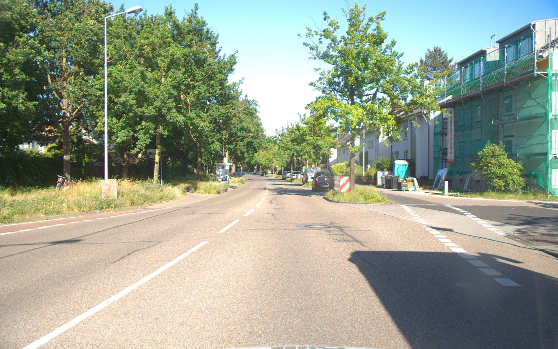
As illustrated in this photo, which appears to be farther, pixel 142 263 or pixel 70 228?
pixel 70 228

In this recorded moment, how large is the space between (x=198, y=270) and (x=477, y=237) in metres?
7.39

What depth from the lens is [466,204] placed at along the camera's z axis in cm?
1985

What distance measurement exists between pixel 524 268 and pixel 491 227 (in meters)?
5.16

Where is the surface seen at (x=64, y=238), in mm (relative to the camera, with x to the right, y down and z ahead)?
(-5275, 1536, 11309)

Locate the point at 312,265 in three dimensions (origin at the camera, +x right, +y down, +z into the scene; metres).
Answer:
(0.48, 1.48, 7.74)

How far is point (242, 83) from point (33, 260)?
1292 inches

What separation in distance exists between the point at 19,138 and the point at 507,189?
29.0 metres

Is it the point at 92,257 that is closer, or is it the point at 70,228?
the point at 92,257

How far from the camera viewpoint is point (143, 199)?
22.9 metres

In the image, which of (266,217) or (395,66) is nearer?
(266,217)

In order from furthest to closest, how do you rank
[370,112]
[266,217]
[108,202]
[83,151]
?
1. [83,151]
2. [370,112]
3. [108,202]
4. [266,217]

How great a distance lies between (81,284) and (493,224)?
11.1 meters

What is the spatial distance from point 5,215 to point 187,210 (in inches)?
248

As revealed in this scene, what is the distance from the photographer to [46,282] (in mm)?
6702

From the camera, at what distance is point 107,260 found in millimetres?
8364

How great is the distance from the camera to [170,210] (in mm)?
19508

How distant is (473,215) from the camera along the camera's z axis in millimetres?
15352

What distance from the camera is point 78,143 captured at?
1645 inches

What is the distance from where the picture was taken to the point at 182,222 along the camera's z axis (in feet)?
46.5

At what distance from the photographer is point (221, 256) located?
8.61 meters

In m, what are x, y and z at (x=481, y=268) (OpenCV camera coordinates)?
(3.24, 1.52, 7.69)

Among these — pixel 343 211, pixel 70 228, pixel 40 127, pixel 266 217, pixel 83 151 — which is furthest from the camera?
pixel 83 151
